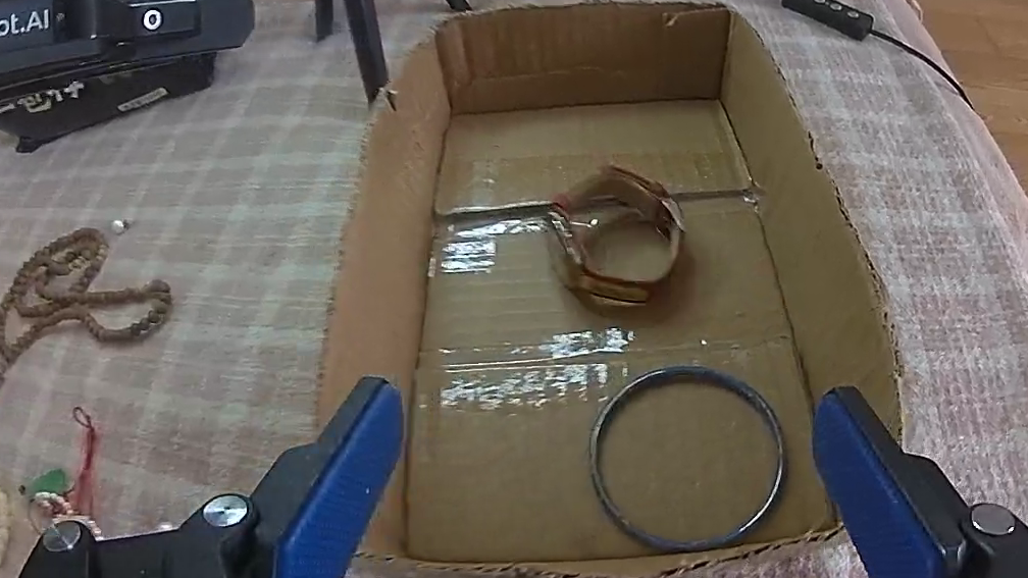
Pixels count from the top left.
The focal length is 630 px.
Between the cardboard box at column 452, row 301 and the tan-strapped watch at column 645, row 200, what's the distance?
a) 18.4 cm b) 9.6 cm
b
